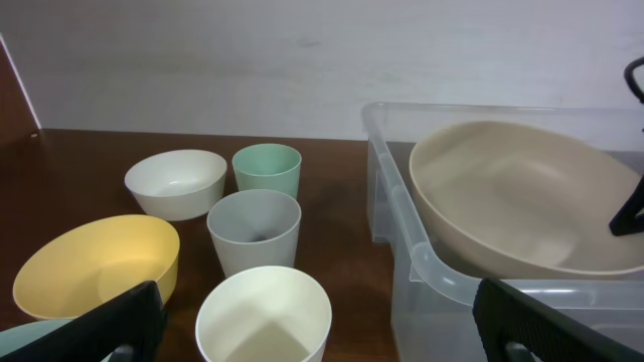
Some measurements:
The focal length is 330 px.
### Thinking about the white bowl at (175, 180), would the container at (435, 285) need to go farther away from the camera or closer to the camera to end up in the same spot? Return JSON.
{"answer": "farther"}

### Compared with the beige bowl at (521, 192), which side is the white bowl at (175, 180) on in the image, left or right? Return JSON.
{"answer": "left"}

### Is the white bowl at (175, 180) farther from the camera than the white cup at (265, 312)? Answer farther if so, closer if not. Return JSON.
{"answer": "farther"}

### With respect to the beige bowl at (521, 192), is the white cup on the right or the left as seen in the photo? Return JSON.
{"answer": "left"}

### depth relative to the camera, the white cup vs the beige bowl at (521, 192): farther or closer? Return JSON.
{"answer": "closer"}

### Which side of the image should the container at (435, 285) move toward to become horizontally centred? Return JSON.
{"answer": "left"}

